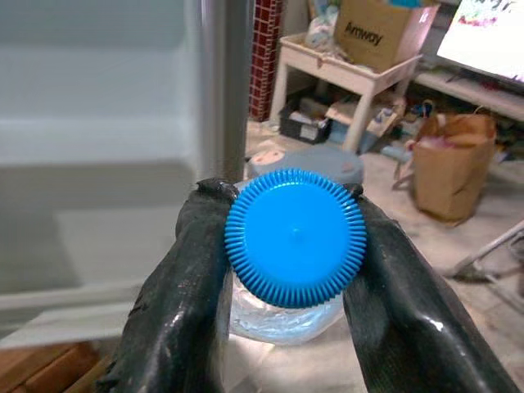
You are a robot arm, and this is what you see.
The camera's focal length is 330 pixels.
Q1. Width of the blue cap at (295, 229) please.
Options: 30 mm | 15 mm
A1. 30 mm

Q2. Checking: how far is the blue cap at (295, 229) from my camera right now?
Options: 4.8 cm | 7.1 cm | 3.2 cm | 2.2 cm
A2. 7.1 cm

